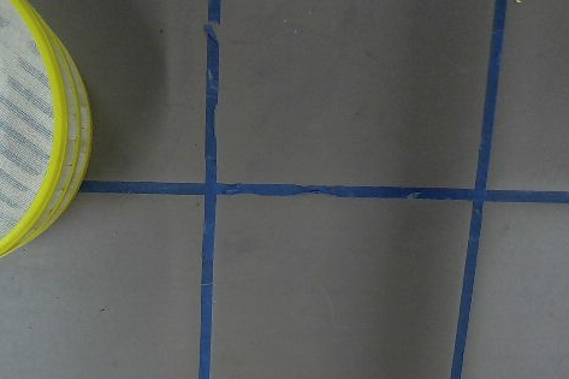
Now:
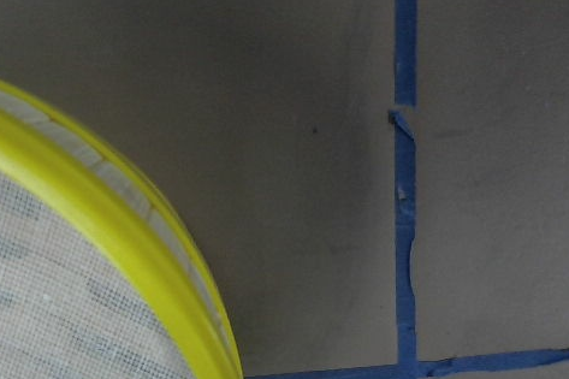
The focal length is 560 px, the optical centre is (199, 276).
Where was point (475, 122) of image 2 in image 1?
[255, 37]
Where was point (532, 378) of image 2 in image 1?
[287, 204]
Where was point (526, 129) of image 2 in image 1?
[284, 45]
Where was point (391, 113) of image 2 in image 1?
[205, 26]
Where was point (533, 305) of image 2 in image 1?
[288, 156]
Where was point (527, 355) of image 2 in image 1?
[284, 188]
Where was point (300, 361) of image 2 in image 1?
[145, 176]
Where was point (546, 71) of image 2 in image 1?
[296, 12]
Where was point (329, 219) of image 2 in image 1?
[167, 86]
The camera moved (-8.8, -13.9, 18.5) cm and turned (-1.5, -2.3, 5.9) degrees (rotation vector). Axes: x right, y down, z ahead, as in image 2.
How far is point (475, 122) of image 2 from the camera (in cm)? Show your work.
Match in image 1: (255, 37)
Lens distortion: small
With the camera's turn undone = (255, 37) rotated by (1.5, 2.3, -5.9) degrees = (252, 13)
Disparity in x = 252 - 475 = -223 px
Pixels from centre = 252 - 199 = 53 px
Depth = (focal length × move right - pixels from centre × move ahead) / disparity = (560 × (-8.8) - 53 × 18.5) / (-223) = (-4928 - 980.5) / (-223) = -5908.5 / (-223) = 26.5 cm
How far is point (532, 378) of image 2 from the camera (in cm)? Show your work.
Match in image 1: (287, 204)
Lens distortion: small
With the camera's turn undone = (287, 204) rotated by (1.5, 2.3, -5.9) degrees = (302, 179)
Disparity in x = 302 - 532 = -230 px
Pixels from centre = 302 - 199 = 103 px
Depth = (focal length × move right - pixels from centre × move ahead) / disparity = (560 × (-8.8) - 103 × 18.5) / (-230) = (-4928 - 1905.5) / (-230) = -6833.5 / (-230) = 29.7 cm
